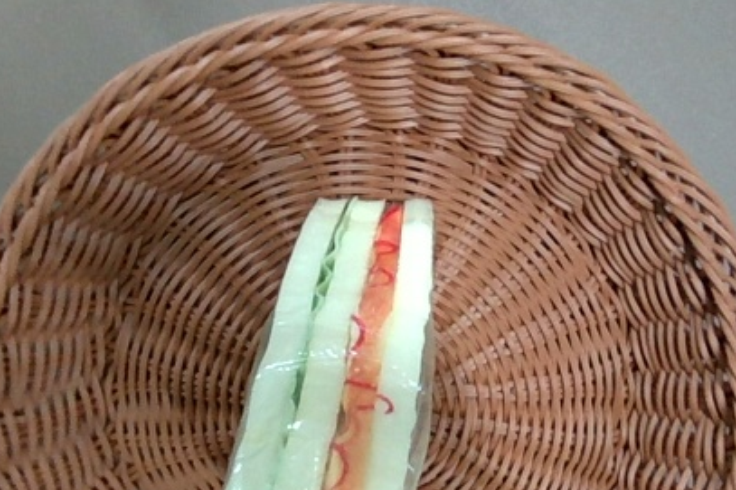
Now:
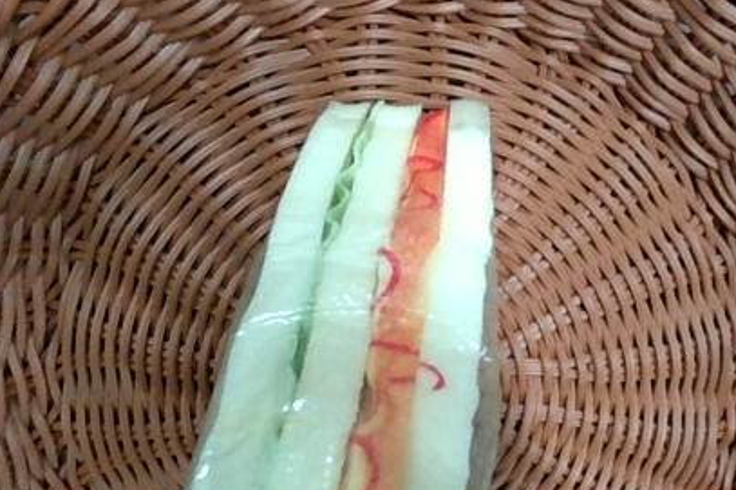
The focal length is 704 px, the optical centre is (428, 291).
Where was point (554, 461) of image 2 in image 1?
[487, 461]
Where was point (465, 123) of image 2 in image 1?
[415, 218]
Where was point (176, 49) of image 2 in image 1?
[204, 158]
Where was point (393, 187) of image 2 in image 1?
[362, 267]
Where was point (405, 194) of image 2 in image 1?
[371, 273]
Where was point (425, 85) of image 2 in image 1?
[389, 183]
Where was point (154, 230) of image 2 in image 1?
[187, 290]
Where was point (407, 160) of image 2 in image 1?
[373, 245]
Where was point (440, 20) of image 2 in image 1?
[400, 133]
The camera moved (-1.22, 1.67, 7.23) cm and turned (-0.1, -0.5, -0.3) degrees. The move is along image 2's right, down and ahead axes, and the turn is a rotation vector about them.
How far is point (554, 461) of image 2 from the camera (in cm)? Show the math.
In image 1: (487, 461)
Lens distortion: small
Corrected for the turn = (487, 461) rotated by (0.1, 0.5, 0.3) degrees = (492, 460)
Shift in x = 492 - 554 = -62 px
Pixels from centre = 492 - 428 = 64 px
Depth = (focal length * move right - pixels from centre * move ahead) / shift = (704 * (-1.22) - 64 * 7.23) / (-62) = (-858.88 - 462.72) / (-62) = -1321.6 / (-62) = 21.3 cm
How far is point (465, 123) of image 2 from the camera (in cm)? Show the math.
In image 1: (415, 218)
Lens distortion: small
Corrected for the turn = (415, 218) rotated by (0.1, 0.5, 0.3) degrees = (422, 217)
Shift in y = 217 - 123 = 94 px
Pixels from centre = 217 - 291 = -74 px
Depth = (focal length * move down - pixels from centre * move ahead) / shift = (704 * 1.67 - (-74) * 7.23) / 94 = (1175.68 - (-535.02)) / 94 = 1710.7 / 94 = 18.2 cm
